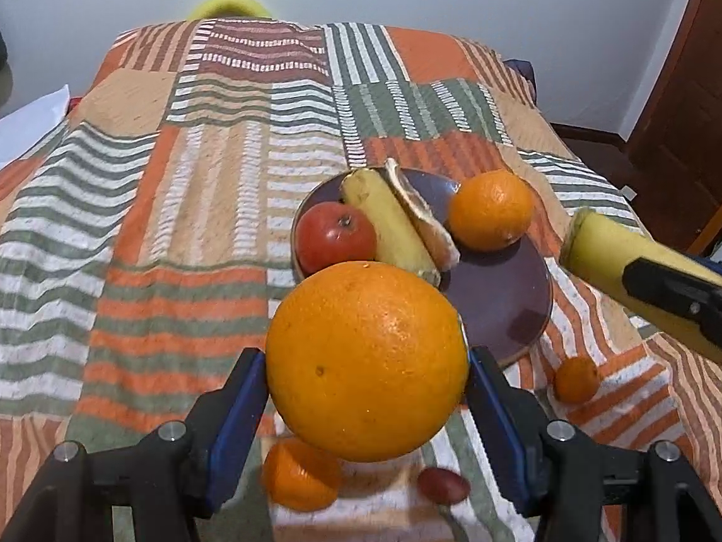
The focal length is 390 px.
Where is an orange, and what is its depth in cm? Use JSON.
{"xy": [490, 210], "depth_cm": 26.5}
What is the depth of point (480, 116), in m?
0.45
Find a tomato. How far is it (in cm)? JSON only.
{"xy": [336, 237], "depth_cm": 22.2}
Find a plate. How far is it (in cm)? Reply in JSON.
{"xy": [506, 310], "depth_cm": 26.5}
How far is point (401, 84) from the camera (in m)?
0.48
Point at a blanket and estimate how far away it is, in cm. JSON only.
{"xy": [128, 240], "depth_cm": 23.8}
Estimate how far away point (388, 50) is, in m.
0.53
